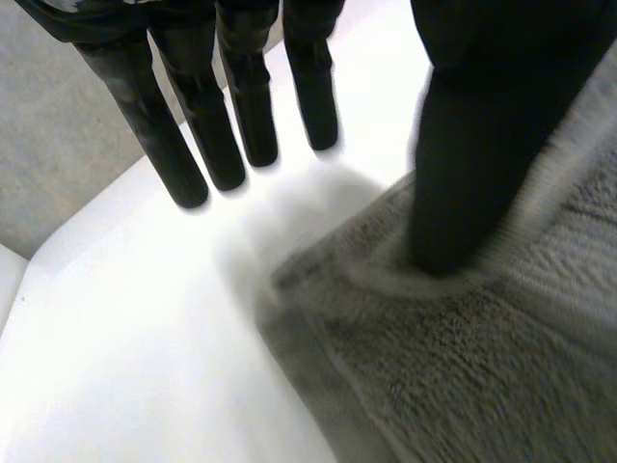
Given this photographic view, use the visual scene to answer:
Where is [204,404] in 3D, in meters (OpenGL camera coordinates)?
(-0.045, -0.074, -0.164)

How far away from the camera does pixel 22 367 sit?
292mm

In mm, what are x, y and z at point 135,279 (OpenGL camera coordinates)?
(-129, -33, -279)

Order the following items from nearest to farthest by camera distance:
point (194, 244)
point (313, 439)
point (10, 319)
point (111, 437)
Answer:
1. point (313, 439)
2. point (111, 437)
3. point (194, 244)
4. point (10, 319)

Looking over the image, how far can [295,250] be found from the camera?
7.88 inches

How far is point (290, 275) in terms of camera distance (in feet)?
0.62

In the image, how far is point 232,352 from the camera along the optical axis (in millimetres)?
175

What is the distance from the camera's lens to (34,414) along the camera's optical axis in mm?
237

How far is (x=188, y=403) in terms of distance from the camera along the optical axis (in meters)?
0.17

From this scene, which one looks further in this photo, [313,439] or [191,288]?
[191,288]

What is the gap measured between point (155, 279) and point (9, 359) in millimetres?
175

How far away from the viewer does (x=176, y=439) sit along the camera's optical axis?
159 mm

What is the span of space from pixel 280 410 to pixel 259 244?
10.1cm

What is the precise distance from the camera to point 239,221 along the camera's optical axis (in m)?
0.25

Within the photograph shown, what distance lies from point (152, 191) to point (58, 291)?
5.12 inches

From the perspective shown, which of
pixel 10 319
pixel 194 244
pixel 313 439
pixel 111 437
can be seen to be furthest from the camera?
pixel 10 319

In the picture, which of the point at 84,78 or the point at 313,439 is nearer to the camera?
the point at 313,439

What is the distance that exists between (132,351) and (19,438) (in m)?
0.09

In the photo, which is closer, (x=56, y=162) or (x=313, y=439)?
(x=313, y=439)

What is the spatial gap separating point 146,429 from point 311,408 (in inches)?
3.49

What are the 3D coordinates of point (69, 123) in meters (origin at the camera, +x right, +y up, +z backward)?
(-0.298, 0.138, -0.467)

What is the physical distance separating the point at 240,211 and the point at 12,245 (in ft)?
1.36

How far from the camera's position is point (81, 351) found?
0.835 ft
